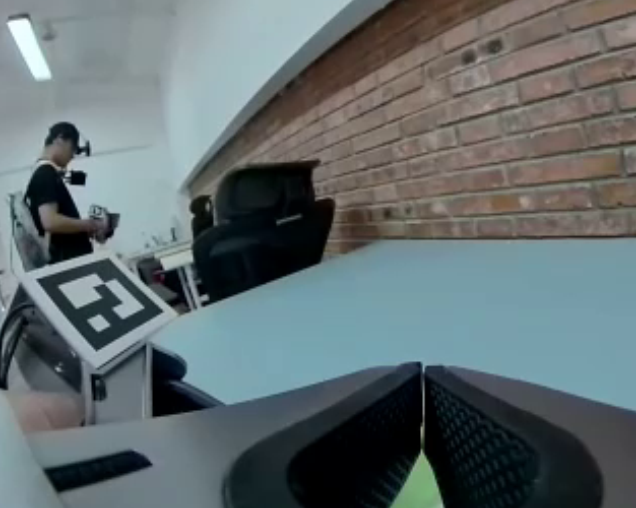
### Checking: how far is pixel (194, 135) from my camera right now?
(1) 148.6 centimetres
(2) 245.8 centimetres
2

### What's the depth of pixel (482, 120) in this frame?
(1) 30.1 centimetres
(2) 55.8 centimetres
2

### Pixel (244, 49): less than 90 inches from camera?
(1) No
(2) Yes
2

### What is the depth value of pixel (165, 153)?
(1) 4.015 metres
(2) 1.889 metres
1

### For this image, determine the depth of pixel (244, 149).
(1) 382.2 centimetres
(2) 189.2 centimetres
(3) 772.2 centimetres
2

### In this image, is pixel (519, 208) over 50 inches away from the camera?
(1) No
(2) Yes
1

